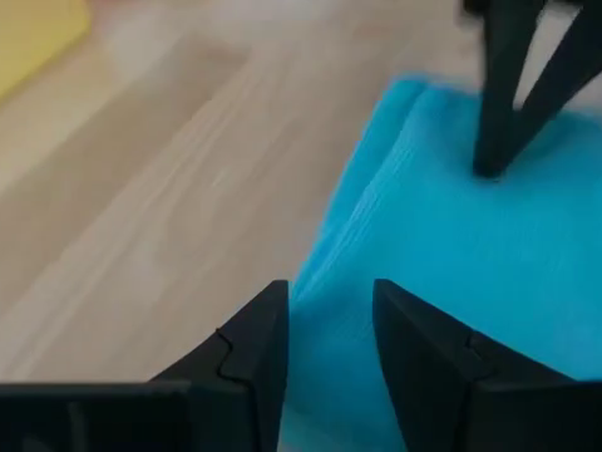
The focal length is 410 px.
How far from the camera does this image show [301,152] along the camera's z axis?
0.628ft

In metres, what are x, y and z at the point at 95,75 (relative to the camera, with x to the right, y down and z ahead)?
(-0.117, -0.086, 0.230)

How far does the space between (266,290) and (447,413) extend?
0.156 ft

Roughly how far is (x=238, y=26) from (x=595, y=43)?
0.202m

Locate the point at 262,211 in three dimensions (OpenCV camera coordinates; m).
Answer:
(-0.016, -0.006, 0.169)

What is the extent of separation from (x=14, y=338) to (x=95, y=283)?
0.030 m

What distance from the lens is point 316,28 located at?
0.263 meters

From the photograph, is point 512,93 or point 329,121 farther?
point 329,121

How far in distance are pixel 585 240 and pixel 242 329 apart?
0.453ft

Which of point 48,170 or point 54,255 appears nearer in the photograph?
point 54,255

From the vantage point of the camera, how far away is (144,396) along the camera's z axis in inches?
1.35

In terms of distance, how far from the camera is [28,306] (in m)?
0.142

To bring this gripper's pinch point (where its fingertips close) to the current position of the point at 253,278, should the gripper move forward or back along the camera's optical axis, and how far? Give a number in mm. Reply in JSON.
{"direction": "forward", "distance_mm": 40}

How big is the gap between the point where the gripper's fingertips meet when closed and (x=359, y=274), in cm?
2.7

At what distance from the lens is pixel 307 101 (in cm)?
21.6

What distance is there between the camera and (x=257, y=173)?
183 millimetres

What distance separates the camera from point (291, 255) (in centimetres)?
15.6

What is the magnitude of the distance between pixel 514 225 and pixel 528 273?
0.020 meters

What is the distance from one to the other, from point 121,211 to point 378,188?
4.18 inches

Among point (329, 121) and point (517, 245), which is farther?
point (329, 121)

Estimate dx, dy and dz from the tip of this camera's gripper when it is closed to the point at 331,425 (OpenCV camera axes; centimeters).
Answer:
(0.0, 3.5, 0.3)

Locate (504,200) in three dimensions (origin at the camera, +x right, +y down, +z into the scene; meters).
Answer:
(0.078, -0.010, 0.156)

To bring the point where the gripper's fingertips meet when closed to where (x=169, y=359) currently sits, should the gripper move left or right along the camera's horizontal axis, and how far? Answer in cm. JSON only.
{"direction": "left", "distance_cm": 5.1}

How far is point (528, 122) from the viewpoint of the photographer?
141 millimetres

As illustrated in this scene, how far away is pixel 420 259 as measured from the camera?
5.46 inches

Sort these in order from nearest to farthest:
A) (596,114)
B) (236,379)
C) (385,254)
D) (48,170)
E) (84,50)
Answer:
(236,379) → (385,254) → (48,170) → (596,114) → (84,50)

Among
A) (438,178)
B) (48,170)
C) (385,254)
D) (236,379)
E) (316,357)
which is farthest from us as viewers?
(48,170)
